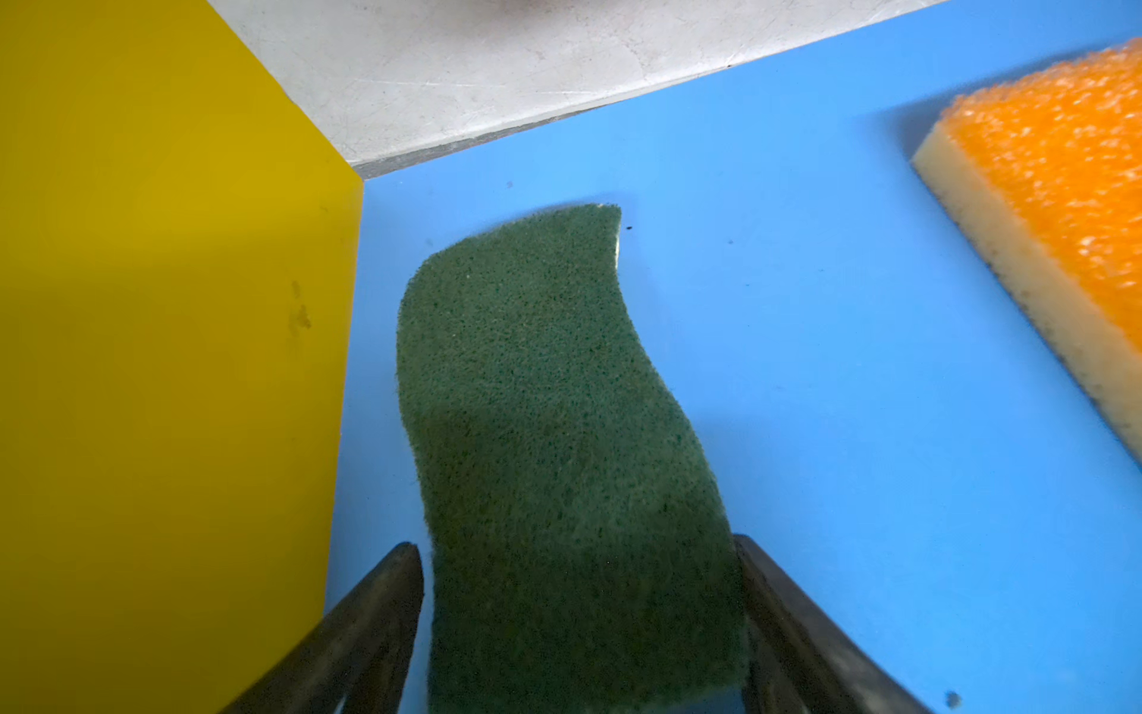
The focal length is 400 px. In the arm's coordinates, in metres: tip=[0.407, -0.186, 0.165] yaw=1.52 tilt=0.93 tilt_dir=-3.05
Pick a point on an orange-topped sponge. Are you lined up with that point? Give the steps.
Orange-topped sponge: at (1029, 157)
Going straight down, the gripper lands at: (577, 565)
Error right in the picture ≈ 0.121 m
Error up in the picture ≈ 0.085 m
Picture right, in the arm's axes = (cos(yaw), sin(yaw)) = (cos(1.52), sin(1.52)) = (0.051, 0.999)
Picture up, in the arm's axes = (-sin(yaw), cos(yaw)) = (-0.999, 0.051)
Move = error right × picture right + error up × picture up = 0.121 × (0.051, 0.999) + 0.085 × (-0.999, 0.051) = (-0.079, 0.125) m
Goal = tip + move = (0.407, -0.186) + (-0.079, 0.125) = (0.328, -0.061) m
Length of the move = √((-0.079)² + 0.125²) = 0.148 m
Lined up (within 0.02 m)? 0.148 ≥ 0.02, so no
